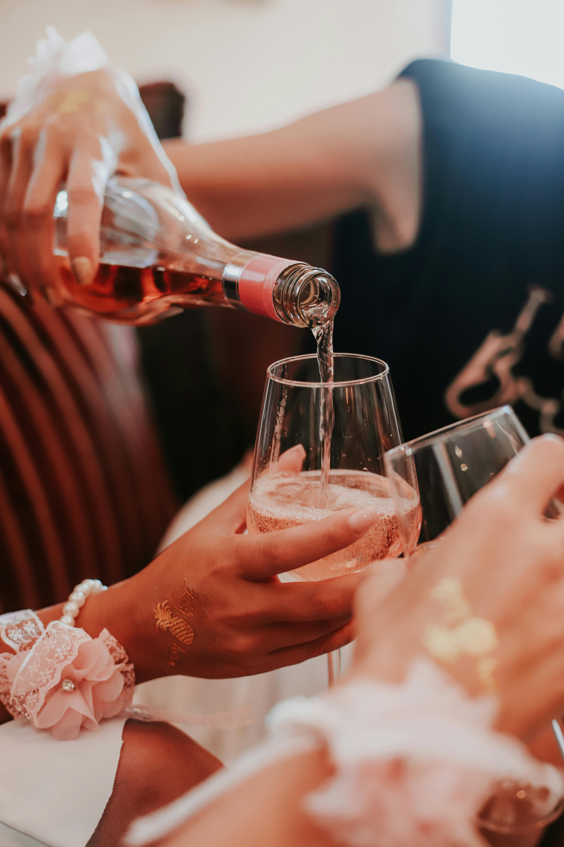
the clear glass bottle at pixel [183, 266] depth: 44.6 cm
